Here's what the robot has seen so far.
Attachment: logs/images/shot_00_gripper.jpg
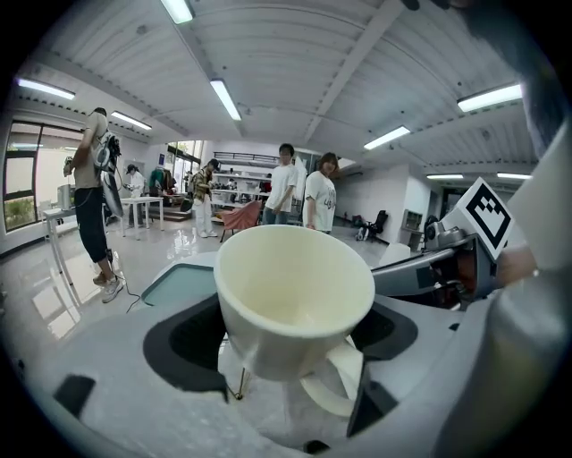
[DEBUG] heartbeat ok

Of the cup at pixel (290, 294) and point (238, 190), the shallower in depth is the cup at pixel (290, 294).
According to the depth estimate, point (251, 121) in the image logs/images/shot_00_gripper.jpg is 2.83 m from the camera.
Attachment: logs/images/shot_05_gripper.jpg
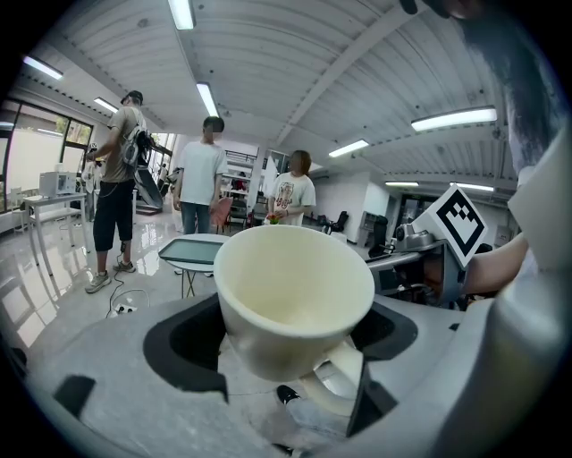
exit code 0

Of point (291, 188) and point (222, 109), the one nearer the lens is point (291, 188).
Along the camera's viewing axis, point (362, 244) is 4.44 m out.
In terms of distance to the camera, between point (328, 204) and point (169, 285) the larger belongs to point (328, 204).
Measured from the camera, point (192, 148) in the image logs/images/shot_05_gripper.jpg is 1.02 m away.
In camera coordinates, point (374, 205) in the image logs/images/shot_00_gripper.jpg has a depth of 4.44 m.
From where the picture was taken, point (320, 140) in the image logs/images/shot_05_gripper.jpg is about 3.26 m away.
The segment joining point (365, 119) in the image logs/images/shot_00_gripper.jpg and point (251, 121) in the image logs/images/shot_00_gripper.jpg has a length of 2.66 m.
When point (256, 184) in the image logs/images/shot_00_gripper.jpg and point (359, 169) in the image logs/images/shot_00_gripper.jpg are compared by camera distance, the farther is point (359, 169) in the image logs/images/shot_00_gripper.jpg.
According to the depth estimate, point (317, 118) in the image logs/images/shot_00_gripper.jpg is 2.33 m from the camera.
